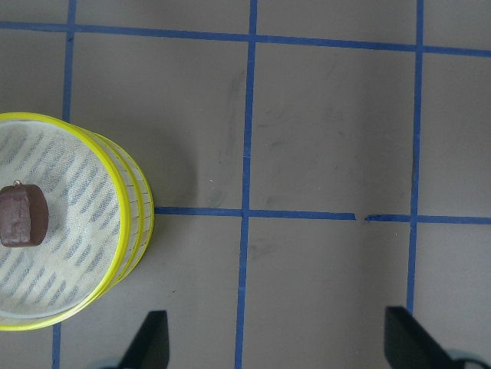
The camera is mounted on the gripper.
The dark brown bun located at (21, 215) lies at roughly 13.6 inches from the camera.
In the eye-in-hand camera, the up/down gap between the gripper's aim and the dark brown bun located at (21, 215) is 0.4 inches up.
In the photo, the dark brown bun located at (21, 215) is found to the left of the gripper.
